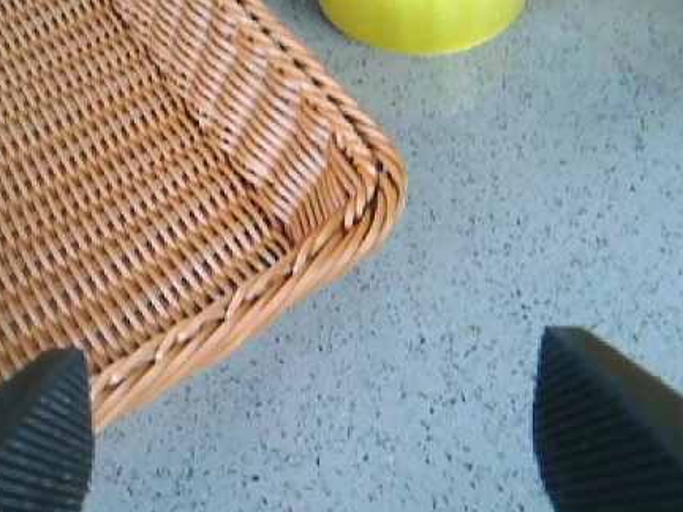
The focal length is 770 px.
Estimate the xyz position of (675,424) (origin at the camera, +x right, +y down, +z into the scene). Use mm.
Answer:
(35, 17, 84)

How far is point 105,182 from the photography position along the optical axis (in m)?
0.328

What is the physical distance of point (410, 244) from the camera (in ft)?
1.051

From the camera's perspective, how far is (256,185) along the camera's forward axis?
322 mm

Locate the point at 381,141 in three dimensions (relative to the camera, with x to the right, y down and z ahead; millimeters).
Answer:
(14, -39, 265)

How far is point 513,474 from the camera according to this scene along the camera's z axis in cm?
27.3

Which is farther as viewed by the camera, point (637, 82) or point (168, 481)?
point (637, 82)

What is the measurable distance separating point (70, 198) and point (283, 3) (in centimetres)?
15.3

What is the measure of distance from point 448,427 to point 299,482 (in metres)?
0.055

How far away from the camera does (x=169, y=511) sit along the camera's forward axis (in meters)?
0.272

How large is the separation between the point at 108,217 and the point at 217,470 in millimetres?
113

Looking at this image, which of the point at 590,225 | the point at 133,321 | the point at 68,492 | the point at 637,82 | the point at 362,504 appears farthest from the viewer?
the point at 637,82

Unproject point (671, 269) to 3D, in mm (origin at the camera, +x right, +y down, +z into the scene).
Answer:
(127, 5, 304)

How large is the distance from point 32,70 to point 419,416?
240mm

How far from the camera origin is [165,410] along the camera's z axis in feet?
0.950

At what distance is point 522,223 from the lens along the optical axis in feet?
1.051

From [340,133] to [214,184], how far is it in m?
0.080

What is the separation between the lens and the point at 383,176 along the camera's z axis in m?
0.257

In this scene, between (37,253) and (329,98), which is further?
(37,253)

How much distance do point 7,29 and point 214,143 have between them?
13.3 cm

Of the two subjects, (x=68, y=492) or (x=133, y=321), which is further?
(x=133, y=321)

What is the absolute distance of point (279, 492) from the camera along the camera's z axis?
27.4 cm

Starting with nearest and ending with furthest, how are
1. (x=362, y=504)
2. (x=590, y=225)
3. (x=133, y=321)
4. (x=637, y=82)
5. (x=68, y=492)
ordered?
(x=68, y=492), (x=362, y=504), (x=133, y=321), (x=590, y=225), (x=637, y=82)
